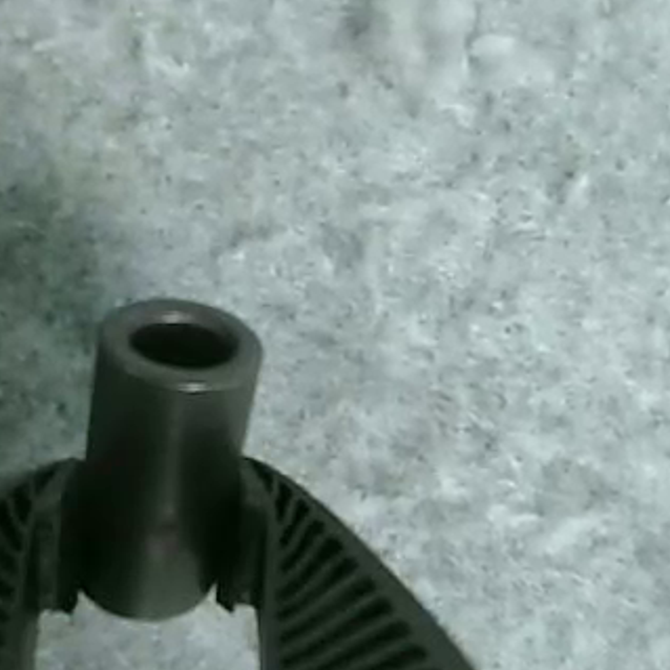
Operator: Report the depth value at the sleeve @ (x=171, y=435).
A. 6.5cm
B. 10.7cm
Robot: B
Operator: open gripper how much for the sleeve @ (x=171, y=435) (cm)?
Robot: 1.9cm
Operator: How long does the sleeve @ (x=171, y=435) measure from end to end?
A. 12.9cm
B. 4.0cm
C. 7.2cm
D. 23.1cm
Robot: B
